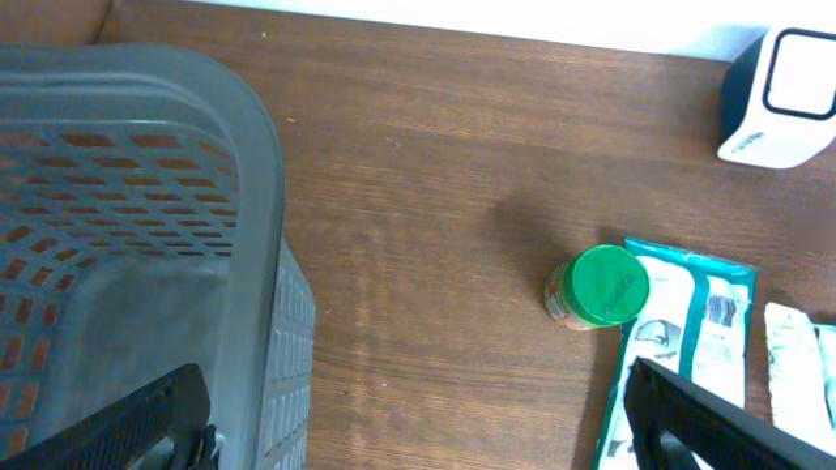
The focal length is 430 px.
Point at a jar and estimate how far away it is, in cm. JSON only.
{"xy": [598, 285], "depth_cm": 35.5}
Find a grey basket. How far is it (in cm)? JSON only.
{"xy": [152, 280], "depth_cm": 41.4}
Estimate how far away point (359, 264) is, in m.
0.44
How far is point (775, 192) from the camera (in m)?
0.47
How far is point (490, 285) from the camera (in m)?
0.44
